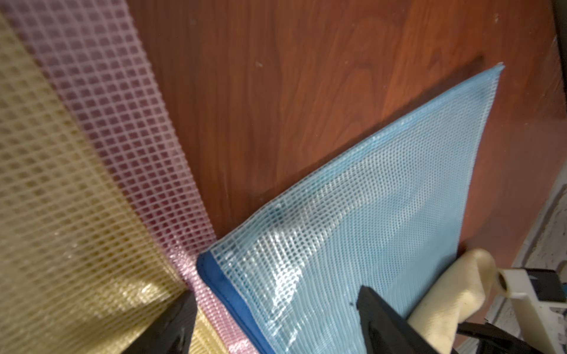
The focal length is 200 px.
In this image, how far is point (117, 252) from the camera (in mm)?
76

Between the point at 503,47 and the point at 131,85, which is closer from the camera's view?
the point at 131,85

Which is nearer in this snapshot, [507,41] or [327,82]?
[327,82]

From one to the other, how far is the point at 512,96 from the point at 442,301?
0.704 ft

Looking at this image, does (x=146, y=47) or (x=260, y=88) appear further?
(x=260, y=88)

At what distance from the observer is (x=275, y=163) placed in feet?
0.32

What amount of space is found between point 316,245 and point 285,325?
5.6 centimetres

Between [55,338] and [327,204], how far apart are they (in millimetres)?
129

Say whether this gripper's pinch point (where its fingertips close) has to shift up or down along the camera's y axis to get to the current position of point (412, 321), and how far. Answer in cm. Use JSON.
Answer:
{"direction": "down", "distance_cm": 10.2}

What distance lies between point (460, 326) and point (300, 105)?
33.5 centimetres

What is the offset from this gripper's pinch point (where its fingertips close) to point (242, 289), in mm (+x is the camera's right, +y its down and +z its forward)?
(-20, 5, 11)

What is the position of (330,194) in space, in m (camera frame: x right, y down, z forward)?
(0.030, 0.008, 0.118)

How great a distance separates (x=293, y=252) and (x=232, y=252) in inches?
1.47

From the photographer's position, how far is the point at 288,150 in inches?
3.89

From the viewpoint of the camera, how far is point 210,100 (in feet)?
0.25

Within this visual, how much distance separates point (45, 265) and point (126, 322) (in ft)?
0.12

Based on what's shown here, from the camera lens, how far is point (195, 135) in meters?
0.08

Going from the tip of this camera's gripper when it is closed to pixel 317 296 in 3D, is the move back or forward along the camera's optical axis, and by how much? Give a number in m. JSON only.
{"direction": "forward", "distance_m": 0.046}

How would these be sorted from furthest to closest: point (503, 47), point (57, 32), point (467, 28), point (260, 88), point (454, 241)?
point (454, 241), point (503, 47), point (467, 28), point (260, 88), point (57, 32)

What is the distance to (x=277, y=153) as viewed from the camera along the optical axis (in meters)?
0.10

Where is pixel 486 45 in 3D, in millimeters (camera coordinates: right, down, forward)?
(157, -96, 151)

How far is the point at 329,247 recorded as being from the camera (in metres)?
0.13

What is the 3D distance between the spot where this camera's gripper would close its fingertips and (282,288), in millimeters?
29

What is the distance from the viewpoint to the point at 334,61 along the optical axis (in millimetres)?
97

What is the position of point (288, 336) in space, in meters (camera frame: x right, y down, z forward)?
(0.006, 0.102, 0.138)

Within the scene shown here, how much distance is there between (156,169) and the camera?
0.245 feet

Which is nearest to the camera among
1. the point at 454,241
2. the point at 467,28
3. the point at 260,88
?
the point at 260,88
